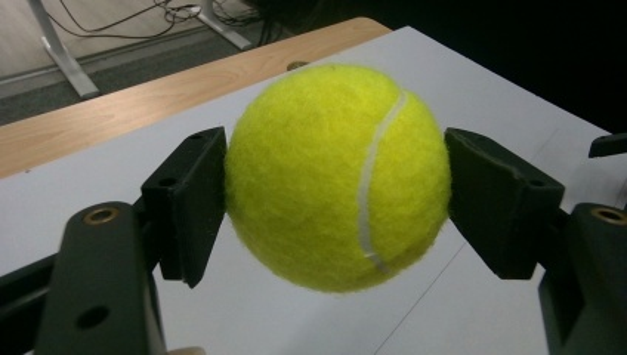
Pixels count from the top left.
how wide the yellow-green tennis ball is? Tell me briefly.

Close to 6.7 centimetres.

